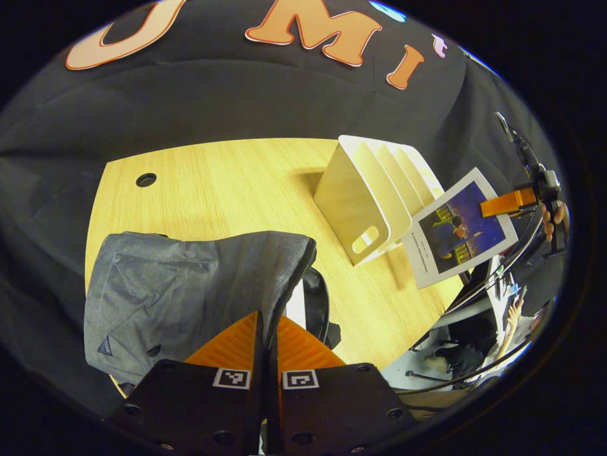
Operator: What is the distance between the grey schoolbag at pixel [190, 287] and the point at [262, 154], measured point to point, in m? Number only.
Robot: 0.460
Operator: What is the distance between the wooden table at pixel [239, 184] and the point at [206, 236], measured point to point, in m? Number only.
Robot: 0.177
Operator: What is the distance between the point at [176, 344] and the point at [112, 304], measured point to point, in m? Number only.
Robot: 0.124
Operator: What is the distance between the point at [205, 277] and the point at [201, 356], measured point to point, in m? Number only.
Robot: 0.238
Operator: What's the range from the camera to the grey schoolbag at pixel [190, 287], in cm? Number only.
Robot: 26.5
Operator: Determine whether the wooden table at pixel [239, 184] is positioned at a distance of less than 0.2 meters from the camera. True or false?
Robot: false
